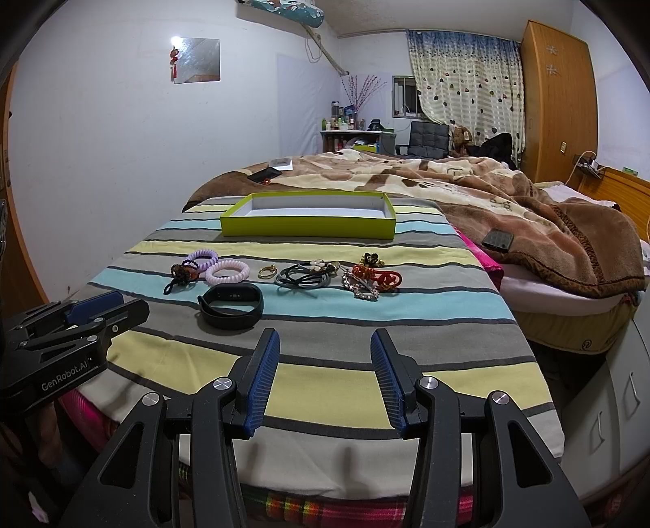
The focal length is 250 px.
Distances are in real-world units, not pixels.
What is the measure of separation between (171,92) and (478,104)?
272.6 centimetres

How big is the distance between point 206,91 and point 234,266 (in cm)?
179.0

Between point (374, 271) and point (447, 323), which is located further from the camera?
point (374, 271)

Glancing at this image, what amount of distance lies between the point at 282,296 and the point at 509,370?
223 mm

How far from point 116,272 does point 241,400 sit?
1.247 ft

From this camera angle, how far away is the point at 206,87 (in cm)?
128.5

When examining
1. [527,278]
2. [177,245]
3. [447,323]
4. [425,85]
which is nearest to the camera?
[447,323]

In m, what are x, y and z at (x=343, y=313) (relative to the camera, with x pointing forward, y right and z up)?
(0.226, 0.018, -0.037)

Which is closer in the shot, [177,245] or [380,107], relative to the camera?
[177,245]

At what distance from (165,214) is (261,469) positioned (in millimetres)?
1748

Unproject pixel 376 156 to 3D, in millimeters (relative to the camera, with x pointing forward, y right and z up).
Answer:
(1698, 397, 872)

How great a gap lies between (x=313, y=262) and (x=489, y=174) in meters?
1.268

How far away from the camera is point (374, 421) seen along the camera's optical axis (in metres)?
0.134

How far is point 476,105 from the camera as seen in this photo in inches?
69.63

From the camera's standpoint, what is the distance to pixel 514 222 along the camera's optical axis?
605mm

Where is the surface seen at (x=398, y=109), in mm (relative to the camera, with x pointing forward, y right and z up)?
(2337, 869, 1886)

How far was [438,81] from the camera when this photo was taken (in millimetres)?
1854

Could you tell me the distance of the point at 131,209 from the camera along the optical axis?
1.195 meters

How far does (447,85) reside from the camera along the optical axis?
182.7cm

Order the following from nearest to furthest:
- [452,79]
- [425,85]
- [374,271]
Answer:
[374,271] → [452,79] → [425,85]

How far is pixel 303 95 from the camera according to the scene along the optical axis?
2090 millimetres

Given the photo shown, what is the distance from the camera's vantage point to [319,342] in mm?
195

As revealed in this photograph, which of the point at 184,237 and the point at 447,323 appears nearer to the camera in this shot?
the point at 447,323
